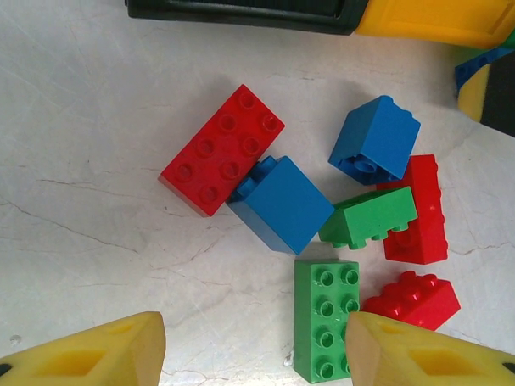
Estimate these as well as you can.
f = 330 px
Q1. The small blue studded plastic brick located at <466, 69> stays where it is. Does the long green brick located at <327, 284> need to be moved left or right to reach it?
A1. right

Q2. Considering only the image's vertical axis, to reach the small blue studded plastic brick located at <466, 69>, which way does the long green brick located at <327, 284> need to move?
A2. up

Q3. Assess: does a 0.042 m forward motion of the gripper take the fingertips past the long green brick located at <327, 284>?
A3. No.

